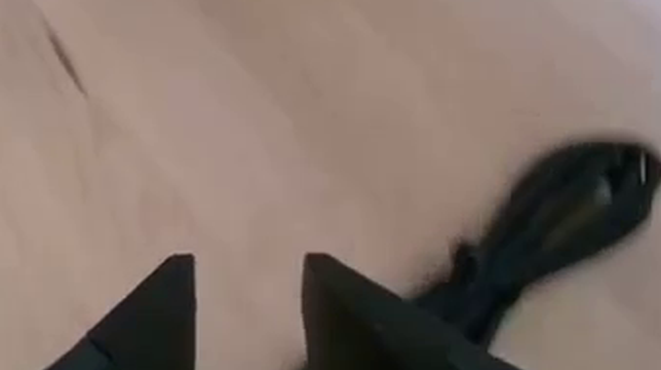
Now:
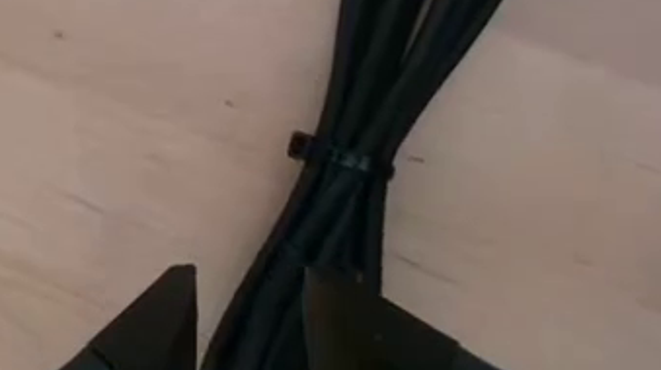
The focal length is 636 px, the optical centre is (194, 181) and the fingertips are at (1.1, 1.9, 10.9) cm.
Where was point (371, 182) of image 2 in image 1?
[501, 301]
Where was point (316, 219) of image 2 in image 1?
[453, 300]
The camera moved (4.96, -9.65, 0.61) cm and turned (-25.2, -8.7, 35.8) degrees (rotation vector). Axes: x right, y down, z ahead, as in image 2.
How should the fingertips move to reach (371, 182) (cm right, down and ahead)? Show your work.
Match in image 1: (501, 301)
Lens distortion: small
With the camera's turn undone = (501, 301) rotated by (25.2, 8.7, -35.8) degrees = (580, -248)
Shift in y = -248 - 182 = -430 px
Pixels from centre = -248 - 181 = -429 px
Depth = (focal length · move down - pixels from centre · move ahead) / shift = (636 · (-9.65) - (-429) · 0.61) / (-430) = (-6137.4 - (-261.69)) / (-430) = -5875.71 / (-430) = 13.7 cm
Right of the camera = (x - centre x) · depth / focal length = (371 - 194) · 13.7 / 636 = 3.8 cm
Down from the camera = (y - centre y) · depth / focal length = (182 - 181) · 13.7 / 636 = 0.0 cm
From the fingertips = (right, down, depth) - fingertips = (3.8, 0.0, 13.7) - (1.1, 1.9, 10.9) = (2.7, -1.9, 2.8) cm
Between the fingers? no
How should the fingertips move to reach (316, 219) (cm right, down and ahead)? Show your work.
Match in image 1: (453, 300)
Lens distortion: small
With the camera's turn undone = (453, 300) rotated by (25.2, 8.7, -35.8) degrees = (525, -209)
Shift in y = -209 - 219 = -428 px
Pixels from centre = -209 - 181 = -390 px
Depth = (focal length · move down - pixels from centre · move ahead) / shift = (636 · (-9.65) - (-390) · 0.61) / (-428) = (-6137.4 - (-237.9)) / (-428) = -5899.5 / (-428) = 13.8 cm
Right of the camera = (x - centre x) · depth / focal length = (316 - 194) · 13.8 / 636 = 2.6 cm
Down from the camera = (y - centre y) · depth / focal length = (219 - 181) · 13.8 / 636 = 0.8 cm
From the fingertips = (right, down, depth) - fingertips = (2.6, 0.8, 13.8) - (1.1, 1.9, 10.9) = (1.5, -1.1, 2.9) cm
Between the fingers? no
